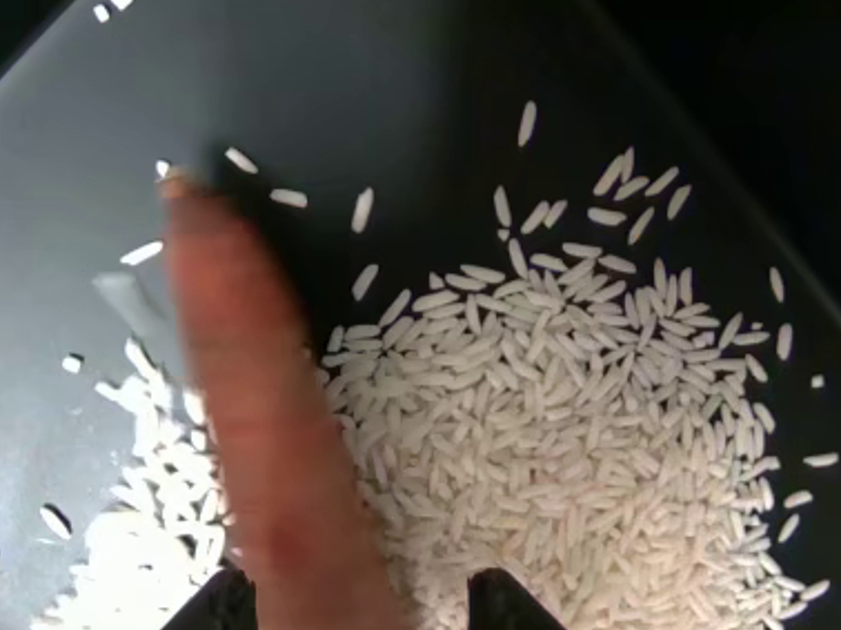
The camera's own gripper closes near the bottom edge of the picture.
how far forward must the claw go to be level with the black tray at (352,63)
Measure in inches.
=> It's 2.1 in.
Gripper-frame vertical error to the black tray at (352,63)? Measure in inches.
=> It's 2.5 in up in the gripper's frame.
